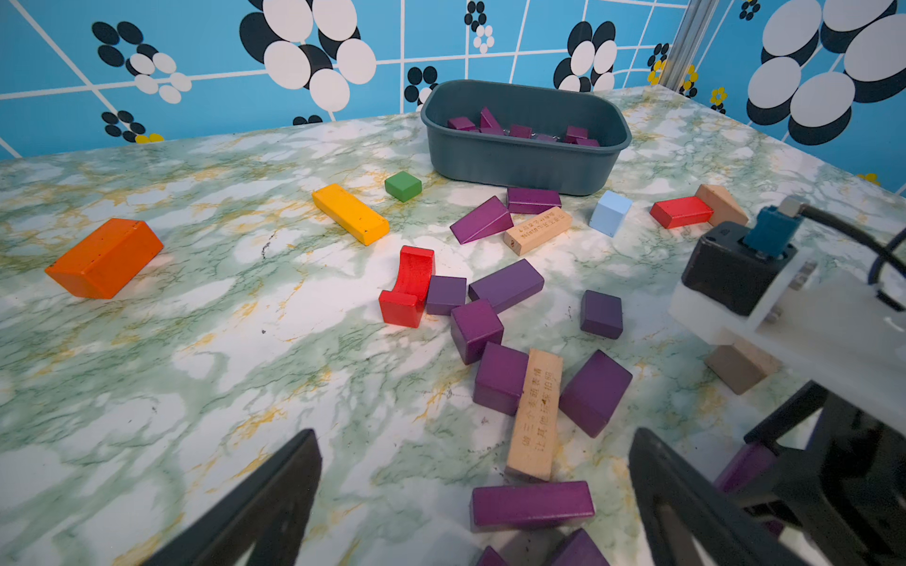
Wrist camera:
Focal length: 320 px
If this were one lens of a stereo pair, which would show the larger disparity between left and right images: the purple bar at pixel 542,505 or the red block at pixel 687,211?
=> the purple bar
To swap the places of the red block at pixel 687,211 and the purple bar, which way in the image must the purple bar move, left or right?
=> right
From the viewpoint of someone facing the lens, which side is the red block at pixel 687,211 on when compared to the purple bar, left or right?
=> left
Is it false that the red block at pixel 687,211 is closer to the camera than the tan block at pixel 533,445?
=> yes
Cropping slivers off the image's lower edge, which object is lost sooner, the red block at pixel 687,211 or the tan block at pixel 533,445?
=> the tan block
